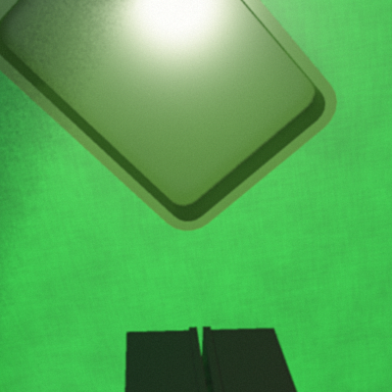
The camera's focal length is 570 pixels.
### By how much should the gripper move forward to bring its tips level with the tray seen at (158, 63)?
around 292 millimetres

